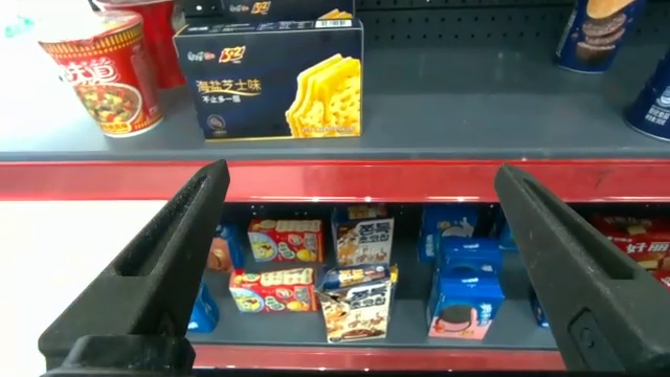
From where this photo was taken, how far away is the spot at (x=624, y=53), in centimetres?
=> About 51.0 cm from the camera.
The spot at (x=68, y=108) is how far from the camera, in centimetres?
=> Somewhere near 42.8 cm.
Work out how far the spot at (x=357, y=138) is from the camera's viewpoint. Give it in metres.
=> Maybe 0.343 m.
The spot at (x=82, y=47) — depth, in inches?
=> 11.8 in from the camera.
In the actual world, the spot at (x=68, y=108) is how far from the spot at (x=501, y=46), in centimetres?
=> Roughly 61.0 cm.
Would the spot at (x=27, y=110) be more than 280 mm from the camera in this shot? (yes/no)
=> yes
